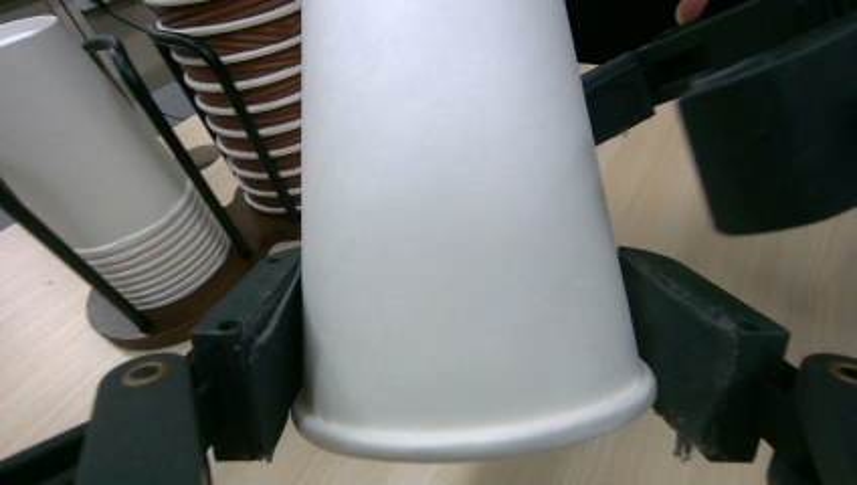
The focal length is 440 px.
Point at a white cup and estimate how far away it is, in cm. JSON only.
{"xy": [455, 203], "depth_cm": 6.4}
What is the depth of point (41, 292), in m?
0.289
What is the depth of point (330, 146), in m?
0.072
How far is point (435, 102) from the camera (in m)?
0.064
